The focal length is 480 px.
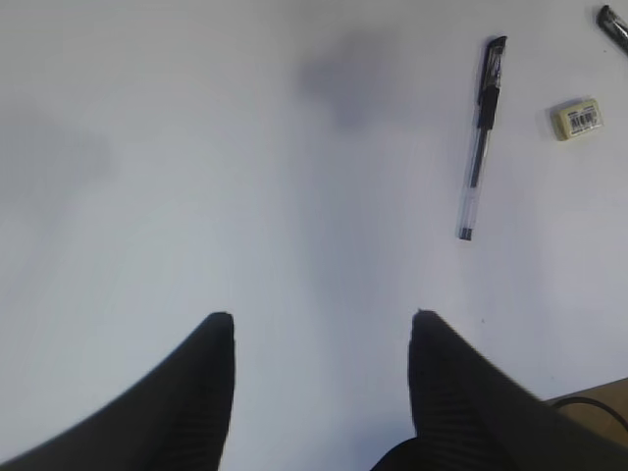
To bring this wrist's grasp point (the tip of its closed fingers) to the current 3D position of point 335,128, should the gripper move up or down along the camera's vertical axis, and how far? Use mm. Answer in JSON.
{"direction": "up", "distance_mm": 97}

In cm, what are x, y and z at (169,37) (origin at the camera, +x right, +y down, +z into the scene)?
(-9.7, -12.2, 32.6)

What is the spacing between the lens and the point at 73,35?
0.317 metres

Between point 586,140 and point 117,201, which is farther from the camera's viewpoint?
point 586,140

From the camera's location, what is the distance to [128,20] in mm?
322

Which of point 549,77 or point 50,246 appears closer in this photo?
point 50,246

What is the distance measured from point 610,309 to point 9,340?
1.431 ft

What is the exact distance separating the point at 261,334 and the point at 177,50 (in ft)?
0.666

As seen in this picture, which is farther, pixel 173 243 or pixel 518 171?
pixel 518 171

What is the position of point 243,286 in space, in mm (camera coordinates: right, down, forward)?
(-49, 47, 339)

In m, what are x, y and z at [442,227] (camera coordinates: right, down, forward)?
(0.095, 0.006, 0.360)

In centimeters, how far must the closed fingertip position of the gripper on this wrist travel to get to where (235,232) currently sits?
22.5

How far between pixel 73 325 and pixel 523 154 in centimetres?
34.3

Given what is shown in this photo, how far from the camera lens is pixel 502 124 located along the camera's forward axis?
0.365m

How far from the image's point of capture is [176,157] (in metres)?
0.329

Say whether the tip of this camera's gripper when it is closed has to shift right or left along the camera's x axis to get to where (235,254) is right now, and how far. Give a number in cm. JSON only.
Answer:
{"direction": "left", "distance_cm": 5.7}

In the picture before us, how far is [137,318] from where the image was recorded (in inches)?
12.93

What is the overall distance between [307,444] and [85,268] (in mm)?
197

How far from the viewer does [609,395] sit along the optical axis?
38.9 centimetres

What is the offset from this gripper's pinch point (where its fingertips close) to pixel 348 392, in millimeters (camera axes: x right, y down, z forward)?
(23, 94, 231)

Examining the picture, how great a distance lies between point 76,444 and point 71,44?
31.4 cm

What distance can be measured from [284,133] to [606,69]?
256mm

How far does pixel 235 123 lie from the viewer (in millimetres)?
334

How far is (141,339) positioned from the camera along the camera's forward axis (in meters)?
0.329

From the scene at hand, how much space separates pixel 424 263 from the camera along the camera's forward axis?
358 mm
